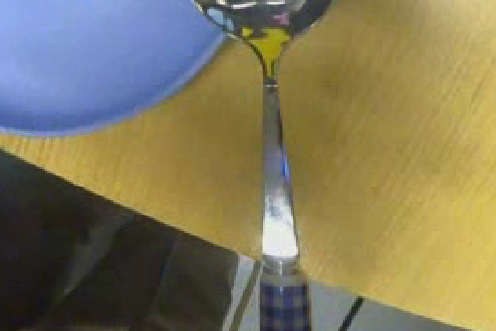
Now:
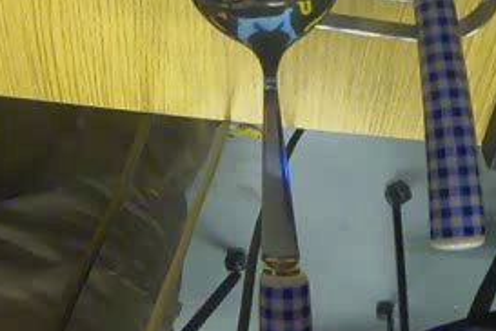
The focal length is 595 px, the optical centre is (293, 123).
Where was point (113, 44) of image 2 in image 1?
[372, 225]
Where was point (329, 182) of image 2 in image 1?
out of view
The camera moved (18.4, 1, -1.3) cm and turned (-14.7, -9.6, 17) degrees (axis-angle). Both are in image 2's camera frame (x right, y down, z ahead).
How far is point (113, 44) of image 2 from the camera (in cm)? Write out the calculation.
In image 1: (372, 225)
Lens distortion: too large to triangulate
Estimated depth ≈ 29.5 cm
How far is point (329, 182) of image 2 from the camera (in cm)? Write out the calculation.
In image 1: out of view, so can't triangulate
Estimated depth ≈ 124.1 cm
